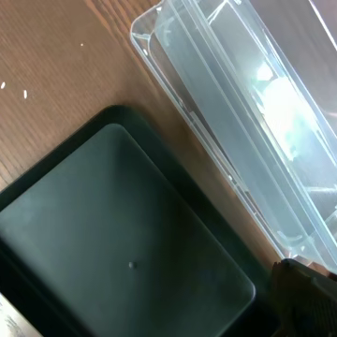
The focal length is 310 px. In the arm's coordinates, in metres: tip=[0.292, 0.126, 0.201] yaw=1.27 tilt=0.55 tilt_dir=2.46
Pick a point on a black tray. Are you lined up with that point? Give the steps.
Black tray: at (111, 216)
Where the gripper would land: (83, 214)
Gap right in the picture: about 0.027 m
Gap up in the picture: about -0.001 m
Picture right, in the arm's axes = (cos(yaw), sin(yaw)) = (cos(1.27), sin(1.27)) = (0.296, 0.955)
Picture up, in the arm's axes = (-sin(yaw), cos(yaw)) = (-0.955, 0.296)
Move = gap right * picture right + gap up * picture up = 0.027 * (0.296, 0.955) + (-0.001) * (-0.955, 0.296) = (0.009, 0.025) m
Goal = tip + move = (0.292, 0.126) + (0.009, 0.025) = (0.301, 0.151) m
Distance to move = sqrt(0.009^2 + 0.025^2) = 0.027 m
Lined up (within 0.02 m)? 0.027 >= 0.02, so no
